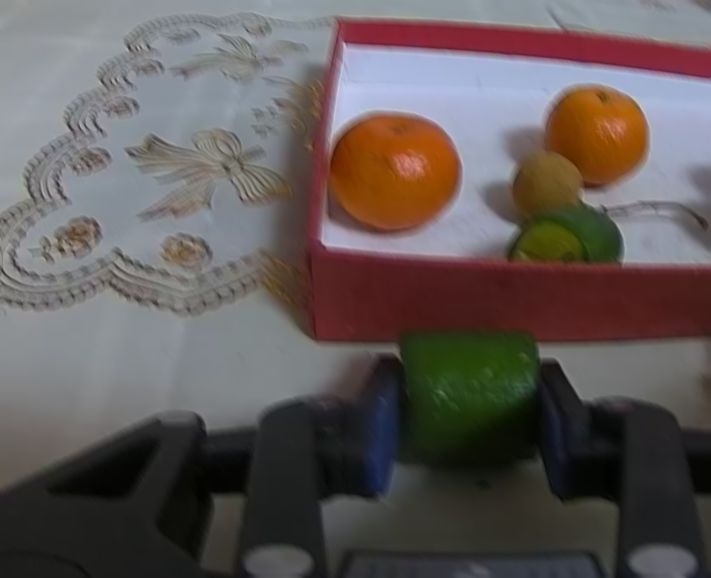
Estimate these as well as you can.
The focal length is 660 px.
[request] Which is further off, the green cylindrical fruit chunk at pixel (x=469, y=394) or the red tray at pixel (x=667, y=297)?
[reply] the red tray
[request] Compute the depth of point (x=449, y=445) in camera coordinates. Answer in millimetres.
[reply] 140 millimeters
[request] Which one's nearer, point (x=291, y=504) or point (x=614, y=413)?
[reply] point (x=291, y=504)
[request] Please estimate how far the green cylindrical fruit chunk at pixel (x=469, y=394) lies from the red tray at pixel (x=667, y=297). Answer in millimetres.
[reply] 76 millimeters
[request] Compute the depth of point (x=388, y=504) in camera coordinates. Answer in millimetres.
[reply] 147 millimeters
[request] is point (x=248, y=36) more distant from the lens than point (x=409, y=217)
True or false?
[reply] true
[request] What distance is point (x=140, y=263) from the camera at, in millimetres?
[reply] 213 millimeters
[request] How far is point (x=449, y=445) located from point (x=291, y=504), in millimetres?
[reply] 68 millimeters
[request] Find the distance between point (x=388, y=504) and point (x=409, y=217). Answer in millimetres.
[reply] 103 millimeters
